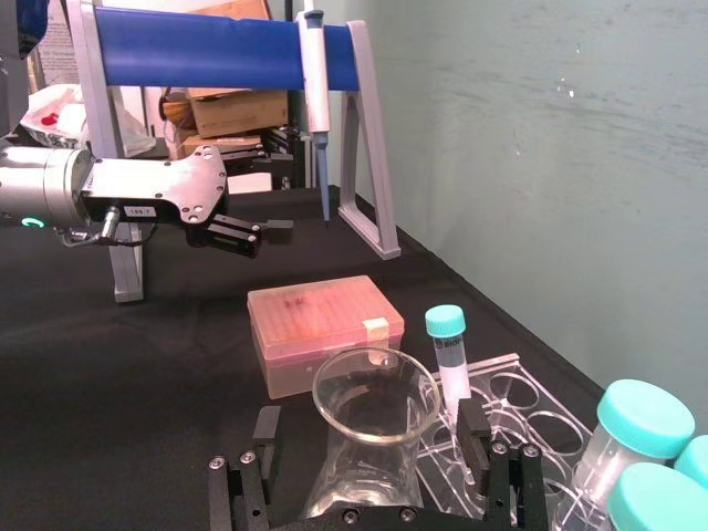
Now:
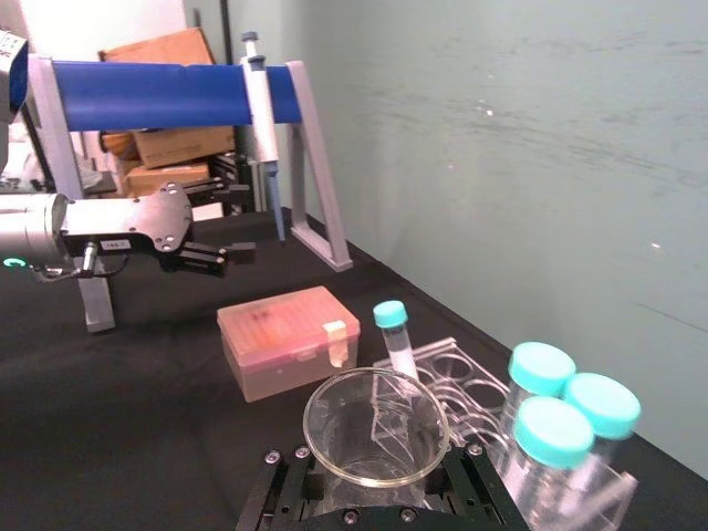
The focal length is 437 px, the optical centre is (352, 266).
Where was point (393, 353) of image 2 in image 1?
[443, 368]
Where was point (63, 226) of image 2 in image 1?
[85, 186]
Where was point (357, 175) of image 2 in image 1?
[413, 157]
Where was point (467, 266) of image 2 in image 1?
[526, 264]
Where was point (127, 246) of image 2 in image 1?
[152, 213]
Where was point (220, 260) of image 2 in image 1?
[252, 238]
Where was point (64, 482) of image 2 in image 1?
[66, 468]
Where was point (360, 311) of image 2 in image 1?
[405, 308]
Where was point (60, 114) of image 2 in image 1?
[99, 65]
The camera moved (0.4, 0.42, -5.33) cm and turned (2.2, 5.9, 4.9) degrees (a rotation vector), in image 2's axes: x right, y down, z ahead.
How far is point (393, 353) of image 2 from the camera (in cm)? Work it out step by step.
Same point in image 1: (443, 368)
Lens distortion: small
Corrected for the turn = (443, 368) rotated by (-2.2, -5.9, -4.9) degrees = (407, 378)
Disparity in y = 378 − 353 = 25 px
Pixels from centre = 378 − 266 = 112 px
Depth = (focal length × move down − pixels from centre × move ahead) ÷ disparity = (437 × 0.42 − 112 × (-5.33)) ÷ 25 = (183.54 − (-596.96)) ÷ 25 = 780.5 ÷ 25 = 31.2 cm
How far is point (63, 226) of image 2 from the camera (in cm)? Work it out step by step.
Same point in image 1: (85, 186)
Lens distortion: small
Corrected for the turn = (85, 186) rotated by (-2.2, -5.9, -4.9) degrees = (15, 225)
Disparity in x = 15 − 63 = -48 px
Pixels from centre = 15 − 352 = -337 px
Depth = (focal length × move right − pixels from centre × move ahead) ÷ disparity = (437 × 0.4 − (-337) × (-5.33)) ÷ (-48) = (174.8 − 1796.21) ÷ (-48) = -1621.41 ÷ (-48) = 33.8 cm
